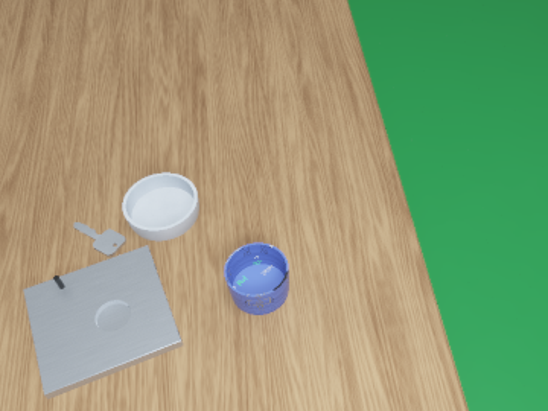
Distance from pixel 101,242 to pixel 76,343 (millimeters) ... 97
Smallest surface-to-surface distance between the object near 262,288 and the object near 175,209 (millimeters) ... 63
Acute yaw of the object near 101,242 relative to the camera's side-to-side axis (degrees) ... 34
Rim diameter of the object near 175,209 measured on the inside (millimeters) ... 58
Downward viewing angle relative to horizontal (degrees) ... 50
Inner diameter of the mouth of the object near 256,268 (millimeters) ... 46
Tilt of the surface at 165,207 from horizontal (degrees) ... 0
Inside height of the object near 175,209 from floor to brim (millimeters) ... 15
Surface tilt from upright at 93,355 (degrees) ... 90
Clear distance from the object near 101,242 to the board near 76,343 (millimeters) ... 8
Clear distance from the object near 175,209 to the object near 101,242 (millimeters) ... 9
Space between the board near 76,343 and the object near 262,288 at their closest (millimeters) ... 47
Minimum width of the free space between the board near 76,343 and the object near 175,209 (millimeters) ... 9
